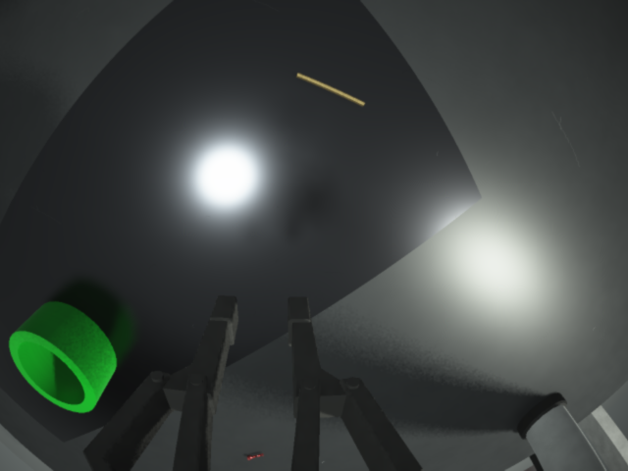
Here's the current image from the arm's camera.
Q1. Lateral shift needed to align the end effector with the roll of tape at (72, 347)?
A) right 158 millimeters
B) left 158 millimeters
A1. B

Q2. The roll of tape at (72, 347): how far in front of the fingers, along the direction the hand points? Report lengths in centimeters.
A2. 1.9 centimeters

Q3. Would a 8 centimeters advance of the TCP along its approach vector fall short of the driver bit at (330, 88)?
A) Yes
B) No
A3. B

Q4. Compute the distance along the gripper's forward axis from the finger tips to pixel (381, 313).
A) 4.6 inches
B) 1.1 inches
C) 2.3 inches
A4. C

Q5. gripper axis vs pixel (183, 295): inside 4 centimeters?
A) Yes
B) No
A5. B

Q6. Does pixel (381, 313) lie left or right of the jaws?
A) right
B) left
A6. A

